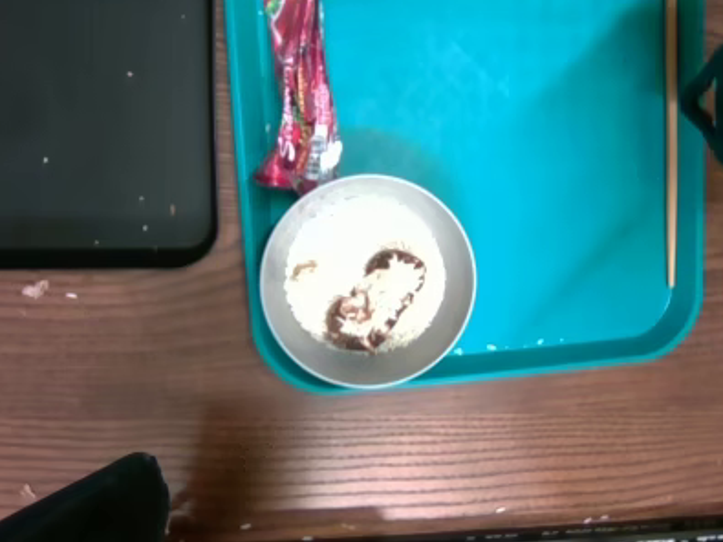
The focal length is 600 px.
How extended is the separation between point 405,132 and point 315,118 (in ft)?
0.204

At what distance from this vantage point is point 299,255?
359 mm

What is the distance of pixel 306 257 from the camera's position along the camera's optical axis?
0.359 meters

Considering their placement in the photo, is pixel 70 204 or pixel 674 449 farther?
pixel 674 449

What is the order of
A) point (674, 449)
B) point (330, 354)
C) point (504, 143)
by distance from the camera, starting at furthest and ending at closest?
1. point (674, 449)
2. point (504, 143)
3. point (330, 354)

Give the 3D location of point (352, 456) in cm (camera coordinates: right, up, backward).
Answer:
(-0.5, -12.1, -39.1)

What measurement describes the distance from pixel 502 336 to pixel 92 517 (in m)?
0.334

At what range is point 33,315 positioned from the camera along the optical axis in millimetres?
369

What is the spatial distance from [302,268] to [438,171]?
10.5 cm

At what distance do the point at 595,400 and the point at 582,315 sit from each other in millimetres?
62

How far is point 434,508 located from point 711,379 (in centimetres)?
22.3

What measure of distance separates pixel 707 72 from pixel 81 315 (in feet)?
1.251

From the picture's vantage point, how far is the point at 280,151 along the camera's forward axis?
1.093 ft

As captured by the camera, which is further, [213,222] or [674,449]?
[674,449]

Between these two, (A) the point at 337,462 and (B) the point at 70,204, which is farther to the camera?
(A) the point at 337,462

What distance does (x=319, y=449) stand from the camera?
0.389 metres

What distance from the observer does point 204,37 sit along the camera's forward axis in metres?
0.360

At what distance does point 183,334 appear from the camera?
0.376 metres

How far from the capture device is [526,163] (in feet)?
1.249

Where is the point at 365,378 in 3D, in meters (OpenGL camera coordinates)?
(0.003, -0.062, -0.347)

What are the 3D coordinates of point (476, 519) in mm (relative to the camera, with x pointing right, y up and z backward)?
(80, -172, -401)

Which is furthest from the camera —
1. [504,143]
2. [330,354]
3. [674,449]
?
[674,449]

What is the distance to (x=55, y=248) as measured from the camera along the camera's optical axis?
0.366 meters
